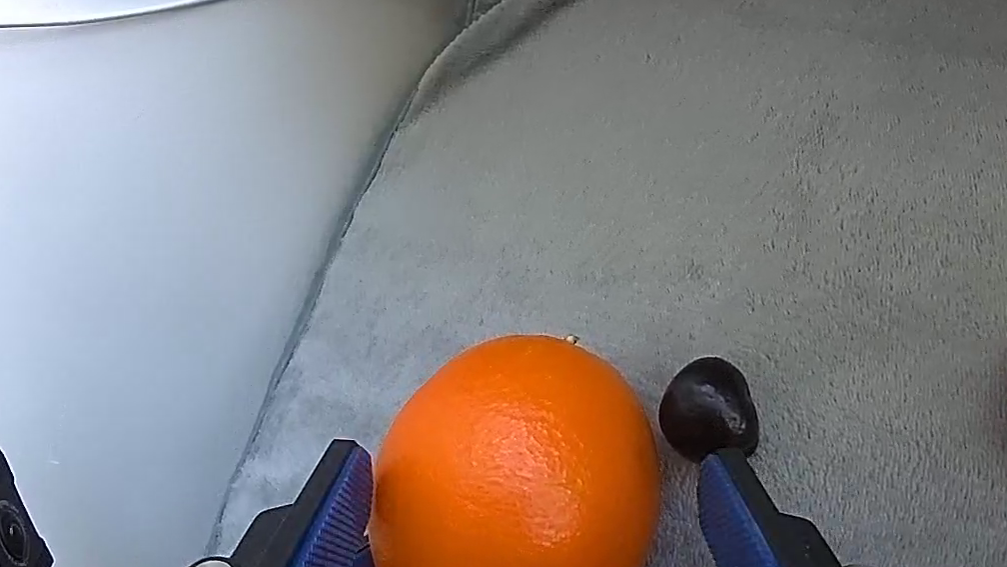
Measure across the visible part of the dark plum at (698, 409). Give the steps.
Real size: about 2.1 cm
Edges: (658, 415), (754, 402)
Size in pixels = sqrt((754 - 658)^2 + (415 - 402)^2) = 97 px
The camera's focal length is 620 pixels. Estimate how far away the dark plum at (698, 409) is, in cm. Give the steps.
Depth = focal length * real size / size in pixels = 620 * 2.1 / 97 = 13.4 cm
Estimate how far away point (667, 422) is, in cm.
13.1
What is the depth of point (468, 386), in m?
0.120
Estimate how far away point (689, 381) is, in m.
0.127
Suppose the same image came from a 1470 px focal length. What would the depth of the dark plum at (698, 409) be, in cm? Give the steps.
Depth = focal length * real size / size in pixels = 1470 * 2.1 / 97 = 31.8 cm
